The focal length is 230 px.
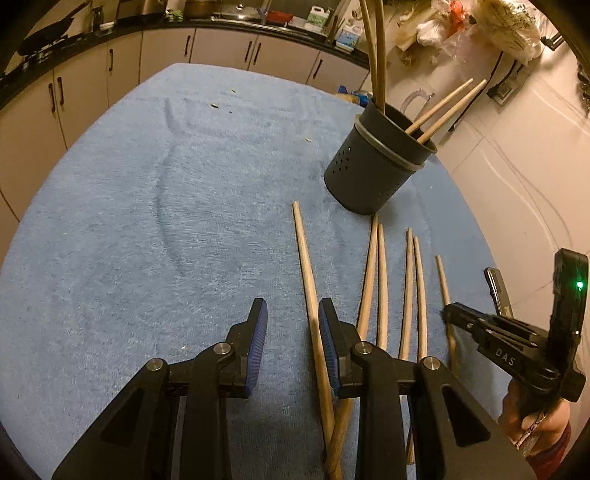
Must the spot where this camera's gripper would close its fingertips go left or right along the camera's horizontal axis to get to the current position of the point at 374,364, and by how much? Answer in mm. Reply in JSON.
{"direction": "right", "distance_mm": 28}

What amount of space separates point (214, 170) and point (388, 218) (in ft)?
0.630

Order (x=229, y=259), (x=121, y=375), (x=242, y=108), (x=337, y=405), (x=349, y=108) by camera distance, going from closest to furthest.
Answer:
(x=121, y=375) → (x=337, y=405) → (x=229, y=259) → (x=242, y=108) → (x=349, y=108)

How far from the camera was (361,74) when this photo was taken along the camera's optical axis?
104.7 centimetres

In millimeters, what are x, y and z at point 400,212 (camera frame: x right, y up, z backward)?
(134, 42, -260)

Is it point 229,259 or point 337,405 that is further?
point 229,259

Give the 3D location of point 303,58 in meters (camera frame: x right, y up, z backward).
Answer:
(0.058, 1.066, -0.963)

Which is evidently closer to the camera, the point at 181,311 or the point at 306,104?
the point at 181,311

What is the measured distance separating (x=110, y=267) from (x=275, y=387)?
0.130m

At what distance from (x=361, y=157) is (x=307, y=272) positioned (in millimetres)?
110

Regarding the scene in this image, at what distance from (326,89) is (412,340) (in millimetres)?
1440

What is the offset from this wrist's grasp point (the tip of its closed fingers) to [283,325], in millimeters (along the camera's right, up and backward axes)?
(-6, -16, -8)

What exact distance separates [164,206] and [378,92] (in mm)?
194

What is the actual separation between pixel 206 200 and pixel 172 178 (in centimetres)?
4.1

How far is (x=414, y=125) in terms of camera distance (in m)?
0.184

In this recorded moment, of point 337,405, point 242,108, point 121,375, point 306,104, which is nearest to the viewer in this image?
point 121,375

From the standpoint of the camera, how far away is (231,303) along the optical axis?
0.135m

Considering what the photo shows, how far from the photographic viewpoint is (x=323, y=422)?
10.6 cm

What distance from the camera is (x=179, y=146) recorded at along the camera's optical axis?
0.629 ft

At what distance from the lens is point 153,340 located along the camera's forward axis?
104 mm

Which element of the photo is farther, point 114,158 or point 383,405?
point 114,158

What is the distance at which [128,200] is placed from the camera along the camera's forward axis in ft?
0.468

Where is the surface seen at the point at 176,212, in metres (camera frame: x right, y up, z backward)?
(-0.088, 0.026, -0.154)

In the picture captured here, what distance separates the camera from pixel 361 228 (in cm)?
21.5

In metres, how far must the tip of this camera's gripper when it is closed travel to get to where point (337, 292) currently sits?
0.048

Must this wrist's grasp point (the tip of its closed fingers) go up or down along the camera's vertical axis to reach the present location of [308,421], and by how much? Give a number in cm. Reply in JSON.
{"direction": "down", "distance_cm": 7.1}

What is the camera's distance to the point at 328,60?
3.191ft
